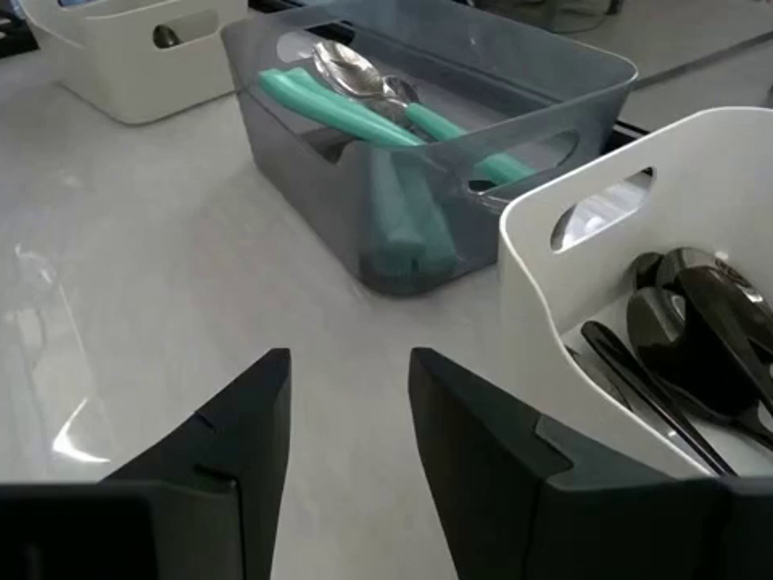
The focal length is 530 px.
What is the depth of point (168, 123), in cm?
41.5
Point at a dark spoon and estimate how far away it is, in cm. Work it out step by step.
Pixel: (678, 353)
Edges: (695, 411), (735, 370)
Apparent span = √((735 - 695)² + (411 - 370)²) = 57 px
Real span ≈ 1.9 cm
Depth = focal length × real span / apparent span = 530 × 1.9 / 57 = 17.7 cm
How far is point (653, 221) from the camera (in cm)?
21.4
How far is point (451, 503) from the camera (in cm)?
8.6
